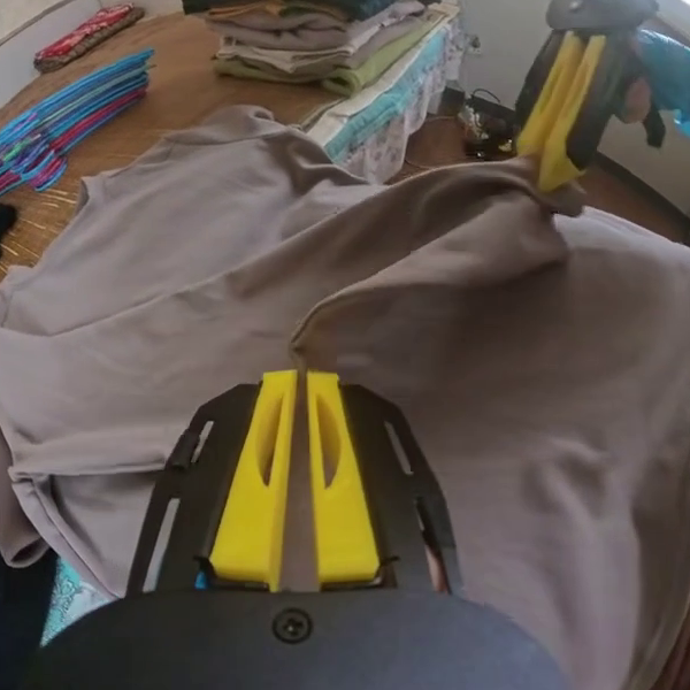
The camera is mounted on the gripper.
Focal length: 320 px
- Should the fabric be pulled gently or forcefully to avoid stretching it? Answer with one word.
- Gently
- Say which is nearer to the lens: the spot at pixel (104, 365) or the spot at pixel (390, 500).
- the spot at pixel (390, 500)
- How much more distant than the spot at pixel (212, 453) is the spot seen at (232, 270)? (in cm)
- approx. 17.7 centimetres
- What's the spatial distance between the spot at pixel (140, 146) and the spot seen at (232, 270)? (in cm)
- approx. 35.3 centimetres
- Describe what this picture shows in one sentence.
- Two black grippers with yellow jaws hold a large grayish-brown garment, with a stack of folded fabric and a row of blue and pink hangers on a brown surface behind it.
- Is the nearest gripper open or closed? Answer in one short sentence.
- The nearest gripper is almost closed, with fabric pinched between its jaws.
